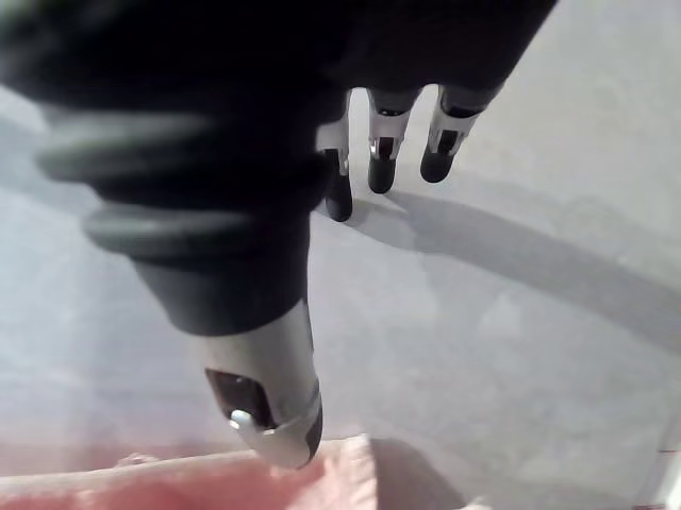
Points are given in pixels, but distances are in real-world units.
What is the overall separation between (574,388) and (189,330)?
0.943 feet

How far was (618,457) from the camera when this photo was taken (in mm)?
263

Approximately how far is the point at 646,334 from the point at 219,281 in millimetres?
342

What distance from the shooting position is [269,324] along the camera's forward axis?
0.230ft

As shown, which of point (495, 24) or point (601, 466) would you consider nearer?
point (495, 24)

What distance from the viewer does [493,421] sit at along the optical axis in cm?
22.6

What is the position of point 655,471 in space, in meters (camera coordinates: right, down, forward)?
(0.295, 0.187, 0.278)

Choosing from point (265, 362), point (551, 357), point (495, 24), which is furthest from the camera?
point (551, 357)

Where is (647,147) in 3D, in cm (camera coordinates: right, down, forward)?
(23.8, -9.0, 23.6)

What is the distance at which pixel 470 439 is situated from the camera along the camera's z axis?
0.734ft

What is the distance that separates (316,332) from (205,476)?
10.1cm

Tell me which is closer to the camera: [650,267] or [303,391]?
[303,391]

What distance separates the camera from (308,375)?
0.09 metres

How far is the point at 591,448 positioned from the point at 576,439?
2.1cm

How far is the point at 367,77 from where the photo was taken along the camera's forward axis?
2.51 inches

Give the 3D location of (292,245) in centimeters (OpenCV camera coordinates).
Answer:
(-0.8, -0.4, 6.3)

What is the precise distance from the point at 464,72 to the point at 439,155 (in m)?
0.10

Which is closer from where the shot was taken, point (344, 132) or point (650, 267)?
point (344, 132)

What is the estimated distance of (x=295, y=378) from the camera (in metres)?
0.08

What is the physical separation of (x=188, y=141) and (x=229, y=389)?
0.06 metres

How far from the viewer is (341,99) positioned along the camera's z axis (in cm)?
6.1

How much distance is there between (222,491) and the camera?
7.20 inches

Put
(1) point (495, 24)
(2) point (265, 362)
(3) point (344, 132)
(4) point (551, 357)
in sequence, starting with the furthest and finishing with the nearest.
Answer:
(4) point (551, 357), (3) point (344, 132), (2) point (265, 362), (1) point (495, 24)
